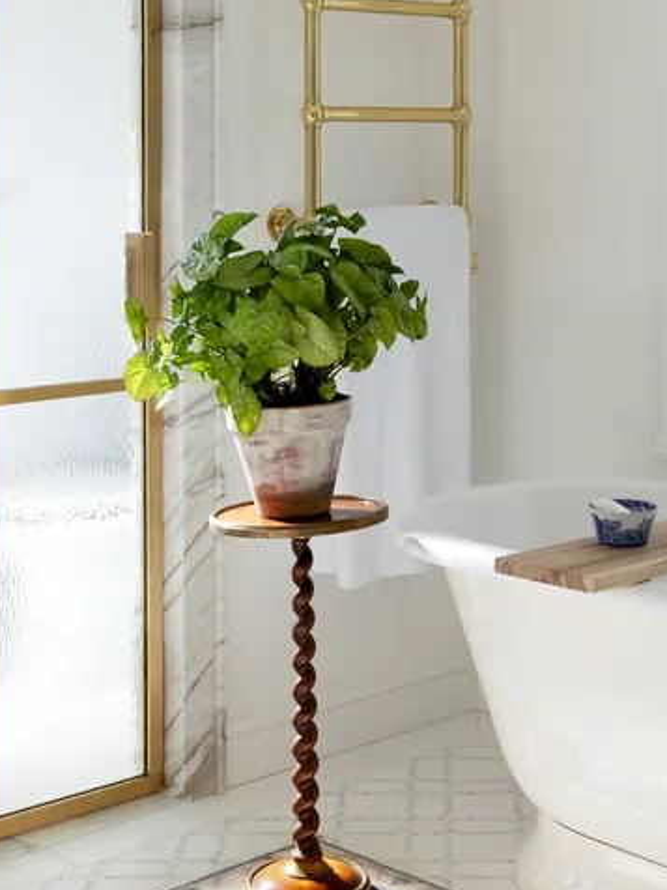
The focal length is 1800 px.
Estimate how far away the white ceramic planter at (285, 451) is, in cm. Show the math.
Endpoints: (292, 407), (292, 521)
True span: about 18.5 cm
Span in the image = 521 - 407 = 114 px
Distance = focal length * true span / span in the image = 1800 * 18.5 / 114 = 292.1 cm
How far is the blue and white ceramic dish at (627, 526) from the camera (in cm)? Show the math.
Endpoints: (590, 514), (656, 514)
True span: about 10.8 cm
Span in the image = 656 - 590 = 66 px
Distance = focal length * true span / span in the image = 1800 * 10.8 / 66 = 294.5 cm
